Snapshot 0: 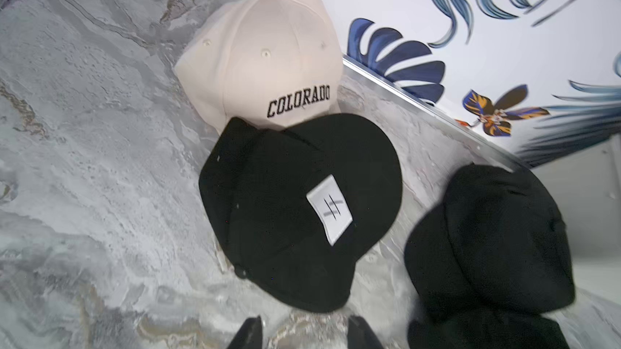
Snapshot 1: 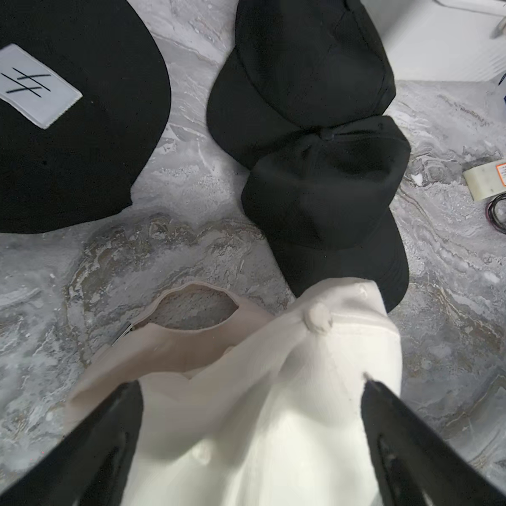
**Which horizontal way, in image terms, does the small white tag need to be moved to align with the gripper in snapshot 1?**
right

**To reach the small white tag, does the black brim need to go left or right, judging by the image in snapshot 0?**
left

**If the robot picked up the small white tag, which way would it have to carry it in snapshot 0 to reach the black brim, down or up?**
down

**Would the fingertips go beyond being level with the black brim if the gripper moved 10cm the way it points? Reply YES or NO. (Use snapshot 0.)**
NO

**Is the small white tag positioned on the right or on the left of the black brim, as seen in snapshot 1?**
left

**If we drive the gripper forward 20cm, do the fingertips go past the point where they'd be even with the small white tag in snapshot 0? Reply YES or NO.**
YES

